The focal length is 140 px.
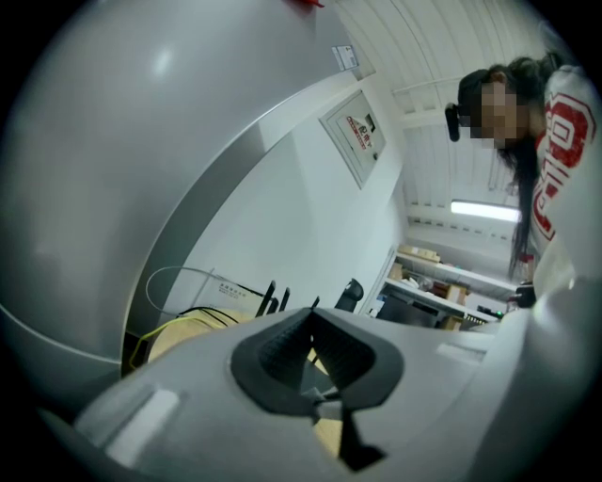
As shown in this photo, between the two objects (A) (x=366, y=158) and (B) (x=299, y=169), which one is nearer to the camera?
(B) (x=299, y=169)

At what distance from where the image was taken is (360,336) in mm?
63

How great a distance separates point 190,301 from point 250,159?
0.629 meters

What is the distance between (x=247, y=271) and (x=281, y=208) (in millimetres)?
274

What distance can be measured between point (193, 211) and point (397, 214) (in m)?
2.065

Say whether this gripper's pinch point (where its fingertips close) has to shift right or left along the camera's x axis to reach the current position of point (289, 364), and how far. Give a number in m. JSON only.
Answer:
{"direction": "left", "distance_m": 0.019}

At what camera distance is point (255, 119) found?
0.149 metres

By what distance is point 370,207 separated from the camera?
2.908 ft

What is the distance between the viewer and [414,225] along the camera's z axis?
6.888ft

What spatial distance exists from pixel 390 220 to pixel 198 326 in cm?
190.3

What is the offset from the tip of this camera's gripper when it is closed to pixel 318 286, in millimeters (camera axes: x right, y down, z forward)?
(65, 211, 650)

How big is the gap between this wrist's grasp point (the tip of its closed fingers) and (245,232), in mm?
434

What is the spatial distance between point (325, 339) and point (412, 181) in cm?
229.8

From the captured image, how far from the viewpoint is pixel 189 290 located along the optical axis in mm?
391

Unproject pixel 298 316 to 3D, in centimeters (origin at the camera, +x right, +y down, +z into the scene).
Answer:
(-0.5, 5.4, 9.2)

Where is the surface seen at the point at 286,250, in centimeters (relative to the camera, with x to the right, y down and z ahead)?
(-7.9, 5.0, 59.1)

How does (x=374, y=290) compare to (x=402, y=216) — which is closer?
(x=374, y=290)

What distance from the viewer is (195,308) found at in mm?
326

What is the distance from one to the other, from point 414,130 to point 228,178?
1832 millimetres

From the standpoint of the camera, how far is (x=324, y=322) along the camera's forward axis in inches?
3.44

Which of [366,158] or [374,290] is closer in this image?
[366,158]

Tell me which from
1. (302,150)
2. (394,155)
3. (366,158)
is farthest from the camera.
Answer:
(394,155)

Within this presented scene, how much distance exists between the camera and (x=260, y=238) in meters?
0.514

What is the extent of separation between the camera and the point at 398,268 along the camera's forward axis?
1.602m

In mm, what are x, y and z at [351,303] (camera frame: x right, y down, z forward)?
(418, 586, 1190)

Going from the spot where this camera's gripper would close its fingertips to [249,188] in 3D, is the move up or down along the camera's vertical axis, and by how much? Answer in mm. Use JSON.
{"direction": "up", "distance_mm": 225}

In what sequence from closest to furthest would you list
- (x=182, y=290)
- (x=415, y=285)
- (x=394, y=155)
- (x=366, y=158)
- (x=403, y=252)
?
1. (x=182, y=290)
2. (x=366, y=158)
3. (x=394, y=155)
4. (x=415, y=285)
5. (x=403, y=252)
